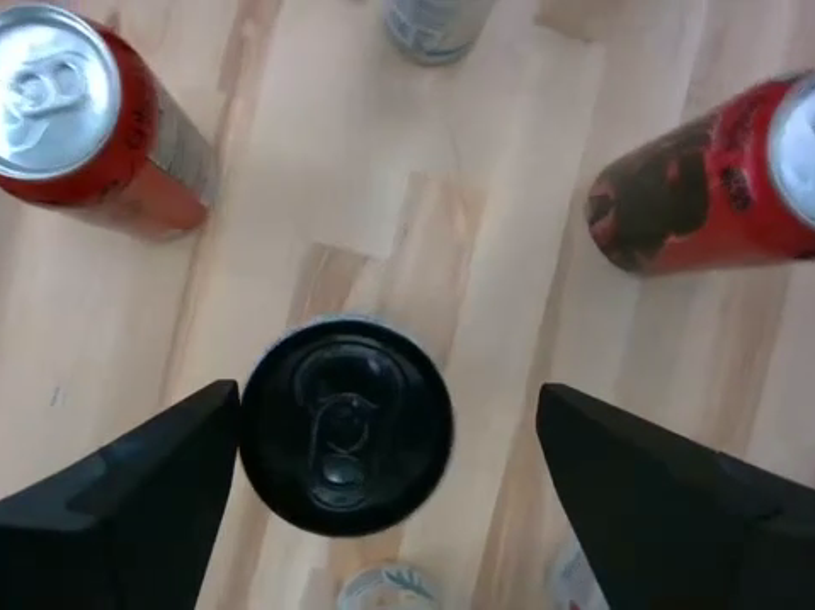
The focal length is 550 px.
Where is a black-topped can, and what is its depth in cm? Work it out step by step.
Location: (346, 422)
Opposite edges: (346, 320), (346, 536)
Apparent span = 536 − 320 = 216 px
Physical span ≈ 5.0 cm
Depth = focal length × physical span ÷ apparent span = 550 × 5.0 ÷ 216 = 12.7 cm
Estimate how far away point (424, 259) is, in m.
0.29
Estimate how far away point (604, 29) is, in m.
0.29
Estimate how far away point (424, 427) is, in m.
0.13
